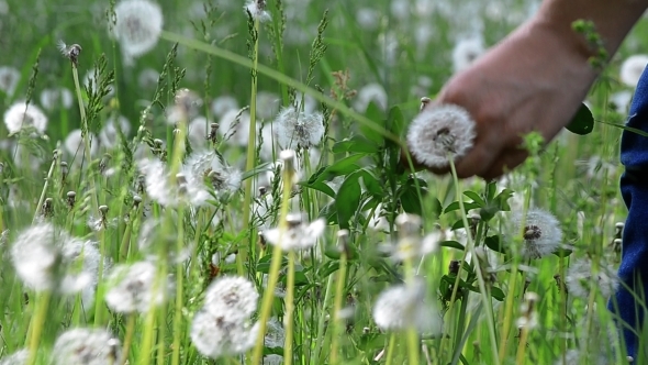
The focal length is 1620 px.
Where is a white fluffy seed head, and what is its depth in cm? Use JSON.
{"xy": [440, 135], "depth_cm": 98.4}
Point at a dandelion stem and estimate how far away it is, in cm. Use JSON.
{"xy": [249, 151], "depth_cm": 127.5}
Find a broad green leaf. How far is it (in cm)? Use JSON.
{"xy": [348, 200], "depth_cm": 106.2}
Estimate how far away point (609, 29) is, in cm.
102.8
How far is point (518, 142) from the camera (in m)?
0.993
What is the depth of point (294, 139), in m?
1.207
